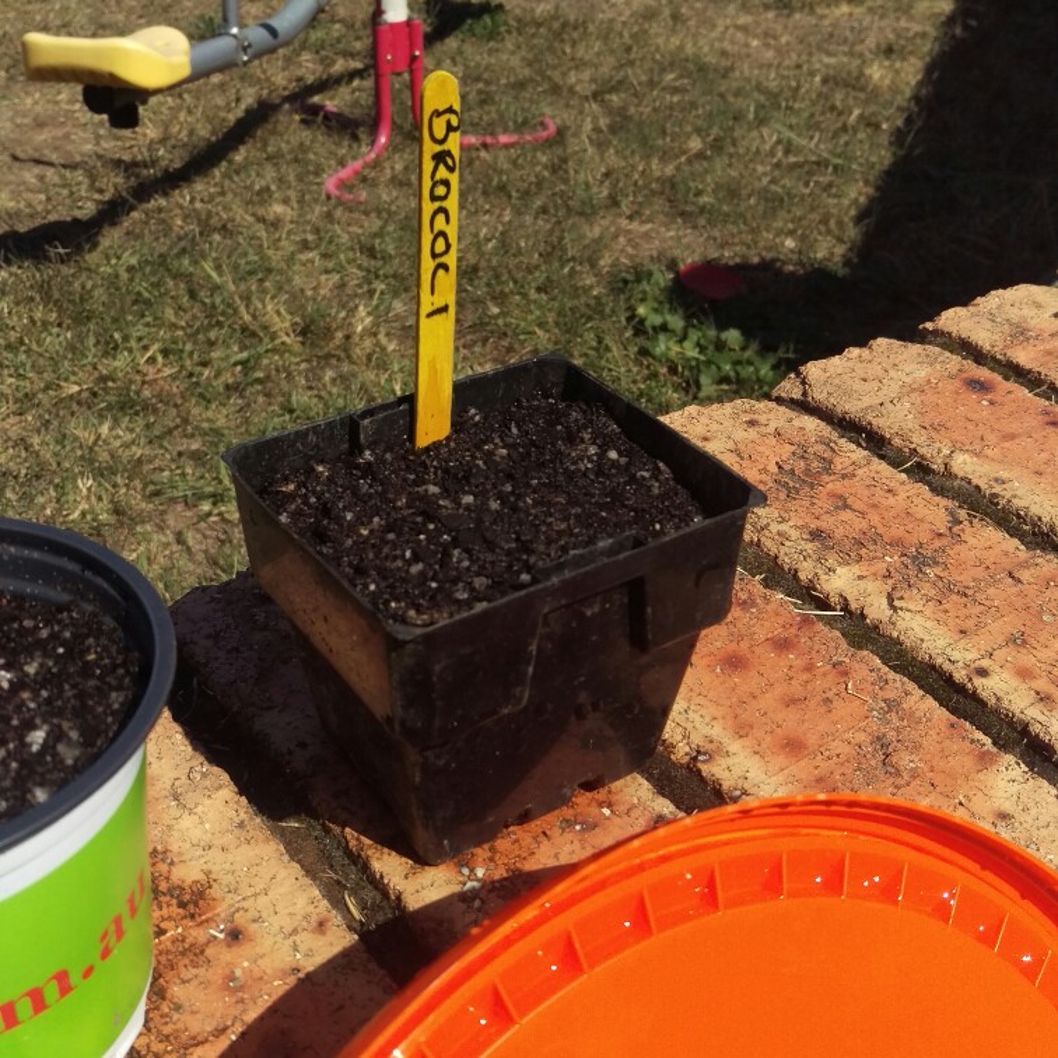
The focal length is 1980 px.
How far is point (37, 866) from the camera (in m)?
0.405
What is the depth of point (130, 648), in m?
0.452
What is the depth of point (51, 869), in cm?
40.8
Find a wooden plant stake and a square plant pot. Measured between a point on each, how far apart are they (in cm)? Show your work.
Wooden plant stake: pixel (437, 258), depth ≈ 48.6 cm
Square plant pot: pixel (505, 654), depth ≈ 45.5 cm
Gap in the image plane ≈ 9.7 cm
Depth gap = 48.6 - 45.5 = 3.1 cm
Distance = sqrt(gap in the image plane^2 + depth gap^2) = sqrt(9.7^2 + 3.1^2) = 10.2 cm
